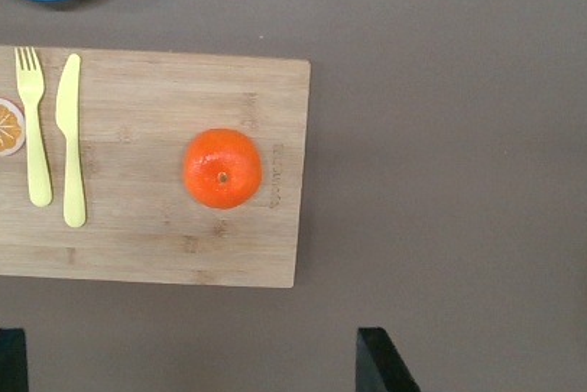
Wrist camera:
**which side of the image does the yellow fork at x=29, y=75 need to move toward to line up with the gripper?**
Right.

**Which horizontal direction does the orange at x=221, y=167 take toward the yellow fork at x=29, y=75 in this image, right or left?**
Left.

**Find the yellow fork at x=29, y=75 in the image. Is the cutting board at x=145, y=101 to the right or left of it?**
Right.

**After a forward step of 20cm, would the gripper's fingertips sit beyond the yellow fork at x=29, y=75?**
No.

